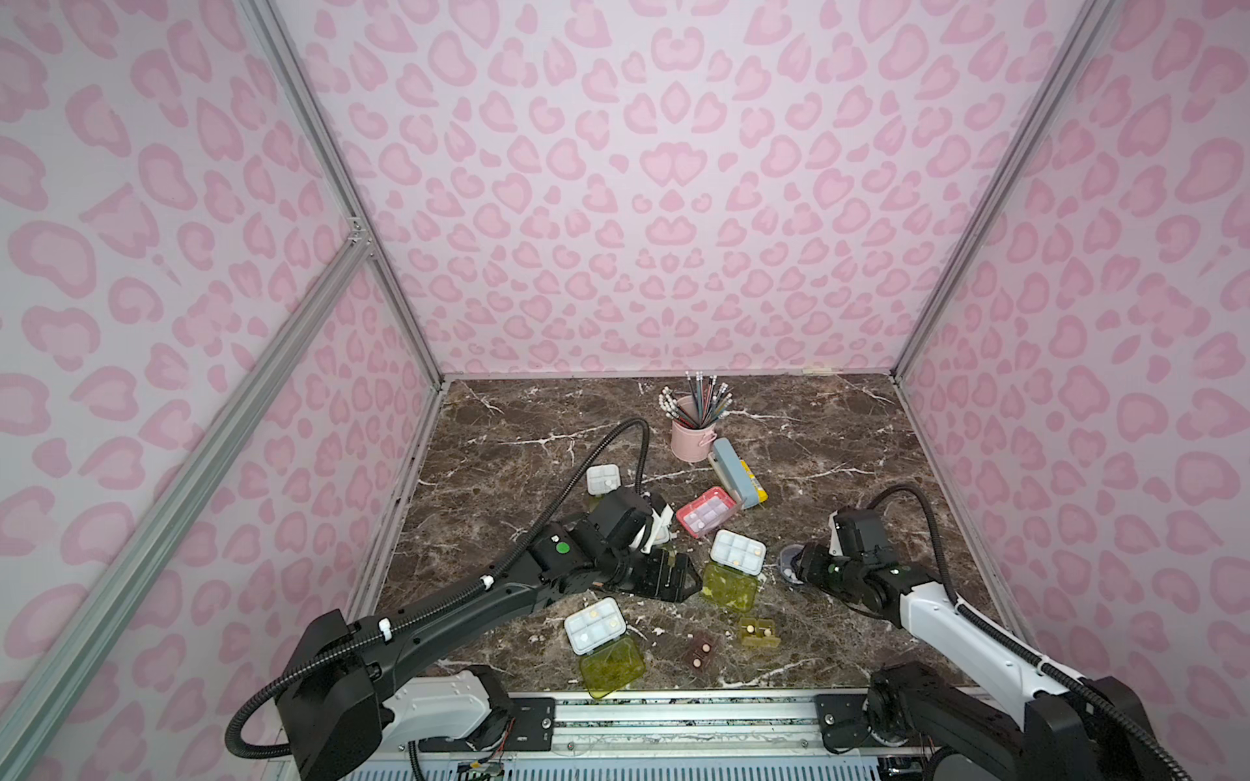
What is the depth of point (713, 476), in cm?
104.4
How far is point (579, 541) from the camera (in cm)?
60.7
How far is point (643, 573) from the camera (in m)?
0.669
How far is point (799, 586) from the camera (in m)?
0.892
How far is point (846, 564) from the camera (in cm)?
75.6
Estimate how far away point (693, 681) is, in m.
0.794
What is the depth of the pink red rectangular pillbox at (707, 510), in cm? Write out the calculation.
Endpoints: (682, 526), (732, 495)
Real size ≈ 12.1 cm
Size in the image = √((732 − 682)² + (526 − 495)²) = 59 px
Focal length ≈ 490 px
Distance from the camera = focal length × real size ÷ size in the image = 490 × 12.1 ÷ 59 = 100.5 cm
